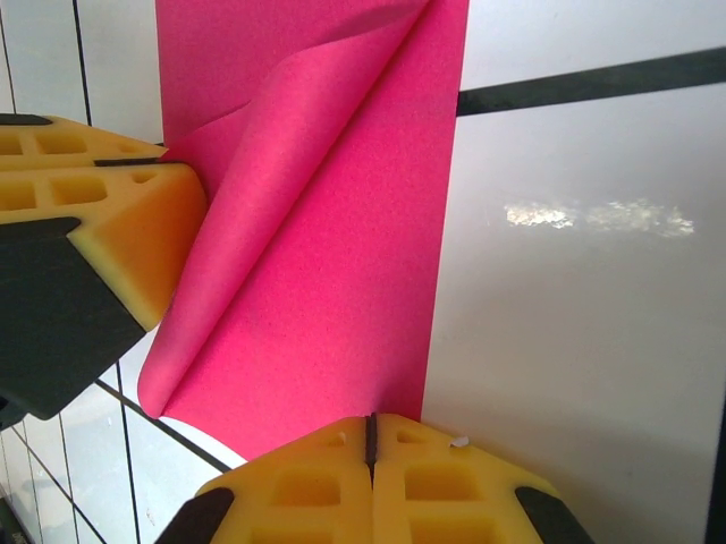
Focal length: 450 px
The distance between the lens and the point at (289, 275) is 10.5 cm.
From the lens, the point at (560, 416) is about 7.0 cm away.
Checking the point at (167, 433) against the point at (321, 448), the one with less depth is the point at (321, 448).
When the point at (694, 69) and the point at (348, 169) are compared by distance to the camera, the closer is the point at (694, 69).
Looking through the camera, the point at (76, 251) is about 8.7 cm away.
